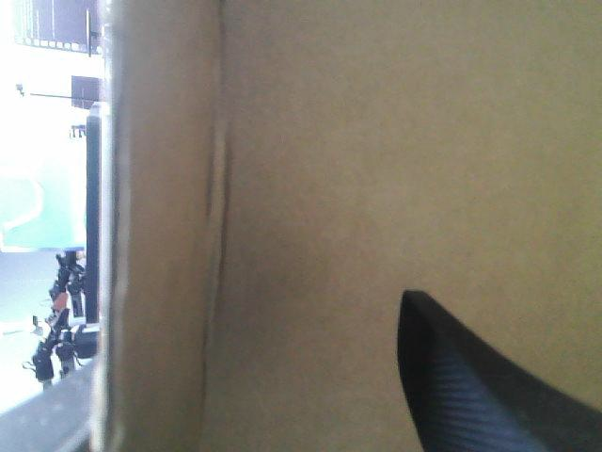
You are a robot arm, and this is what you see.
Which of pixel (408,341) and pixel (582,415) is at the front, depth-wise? Pixel (582,415)
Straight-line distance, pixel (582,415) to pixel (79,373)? 0.079 meters
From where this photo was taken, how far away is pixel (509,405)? 0.070 meters
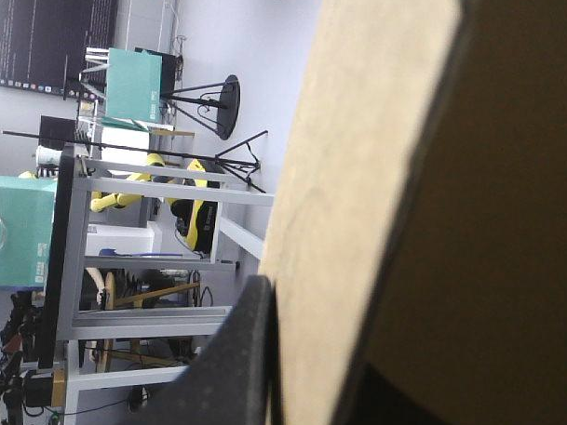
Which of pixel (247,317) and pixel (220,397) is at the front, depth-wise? Pixel (220,397)
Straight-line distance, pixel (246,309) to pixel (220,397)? 0.030 meters
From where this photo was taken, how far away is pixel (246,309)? 0.098 meters
